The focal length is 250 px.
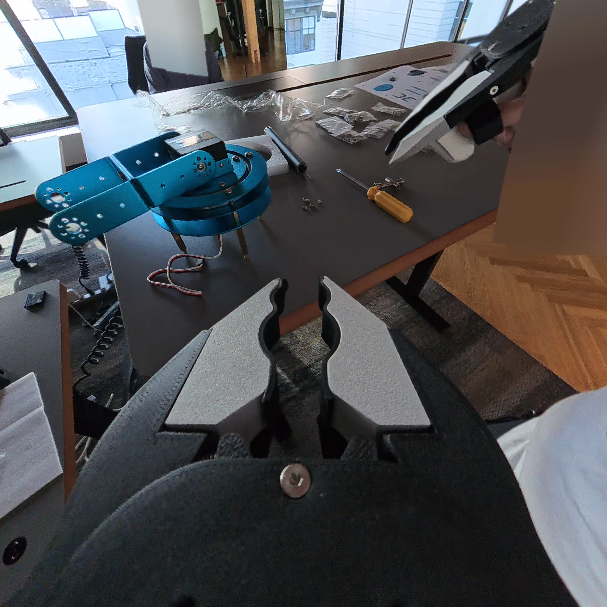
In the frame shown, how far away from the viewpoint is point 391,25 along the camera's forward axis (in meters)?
3.624

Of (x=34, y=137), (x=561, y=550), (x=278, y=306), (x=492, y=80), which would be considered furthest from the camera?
(x=34, y=137)

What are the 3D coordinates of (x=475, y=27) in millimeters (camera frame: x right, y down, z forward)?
(2913, -4679, 4325)

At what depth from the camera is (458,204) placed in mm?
328

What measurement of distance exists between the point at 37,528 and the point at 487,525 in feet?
2.373

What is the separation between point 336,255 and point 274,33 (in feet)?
18.903

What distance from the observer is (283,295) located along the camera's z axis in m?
0.131

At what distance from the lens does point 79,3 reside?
219.5 centimetres

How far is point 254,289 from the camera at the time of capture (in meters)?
0.252

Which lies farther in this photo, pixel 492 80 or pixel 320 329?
pixel 320 329

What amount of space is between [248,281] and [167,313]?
0.264 ft

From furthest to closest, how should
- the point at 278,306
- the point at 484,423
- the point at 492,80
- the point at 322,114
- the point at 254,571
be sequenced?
the point at 322,114 > the point at 492,80 > the point at 278,306 > the point at 484,423 > the point at 254,571

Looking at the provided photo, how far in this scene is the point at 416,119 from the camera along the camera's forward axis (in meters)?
0.278

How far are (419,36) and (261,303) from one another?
589.8 centimetres

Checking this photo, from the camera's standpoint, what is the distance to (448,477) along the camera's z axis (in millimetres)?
54

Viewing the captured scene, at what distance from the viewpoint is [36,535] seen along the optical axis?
436 mm

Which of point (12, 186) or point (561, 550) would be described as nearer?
point (561, 550)

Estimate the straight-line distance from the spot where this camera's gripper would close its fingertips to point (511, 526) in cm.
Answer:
12.6

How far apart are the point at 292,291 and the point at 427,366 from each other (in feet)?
0.589

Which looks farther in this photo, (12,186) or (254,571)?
(12,186)

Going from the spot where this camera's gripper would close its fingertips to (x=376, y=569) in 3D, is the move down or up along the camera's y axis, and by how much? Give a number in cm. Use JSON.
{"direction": "down", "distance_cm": 5.6}

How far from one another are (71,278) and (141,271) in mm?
2077

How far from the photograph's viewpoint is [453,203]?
330mm

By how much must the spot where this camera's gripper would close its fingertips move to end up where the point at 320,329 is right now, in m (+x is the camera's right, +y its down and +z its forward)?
(0.099, 0.168, 1.326)

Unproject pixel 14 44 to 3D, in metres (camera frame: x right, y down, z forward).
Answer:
(-2.434, -2.184, 2.146)

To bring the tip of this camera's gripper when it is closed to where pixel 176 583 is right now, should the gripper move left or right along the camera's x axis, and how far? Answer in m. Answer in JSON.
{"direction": "left", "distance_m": 0.019}

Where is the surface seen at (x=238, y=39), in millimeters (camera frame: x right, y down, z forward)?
(-1056, -4299, 4140)
